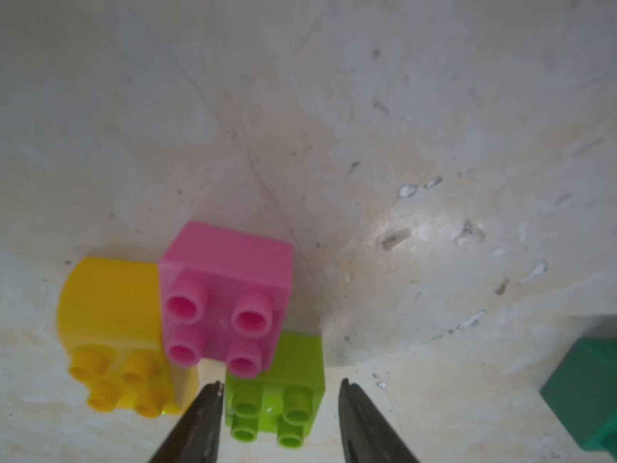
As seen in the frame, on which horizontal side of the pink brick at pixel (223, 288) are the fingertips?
Right
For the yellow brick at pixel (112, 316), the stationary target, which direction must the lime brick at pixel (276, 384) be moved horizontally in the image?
Left
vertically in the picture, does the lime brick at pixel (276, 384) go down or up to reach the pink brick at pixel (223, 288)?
Up
